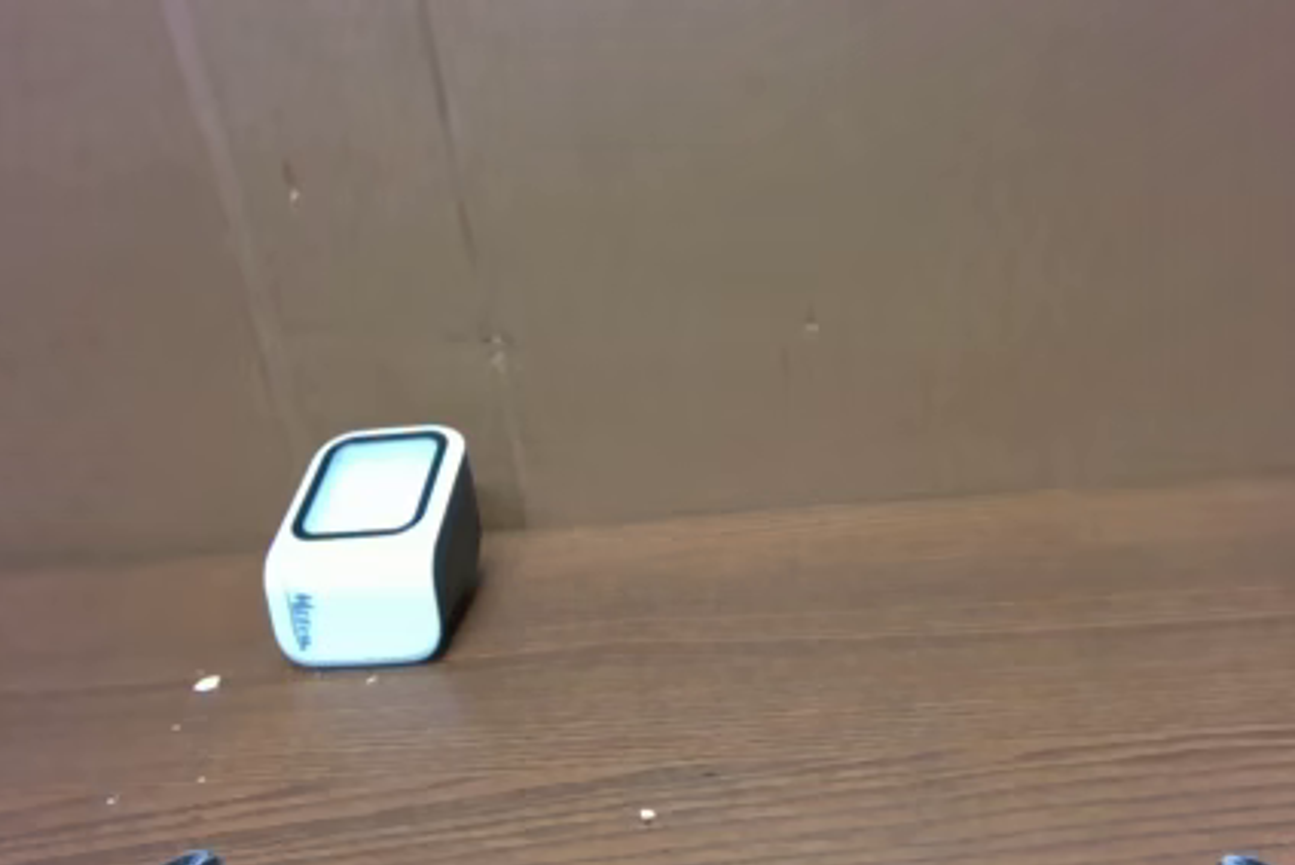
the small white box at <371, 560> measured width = 0.106 meters
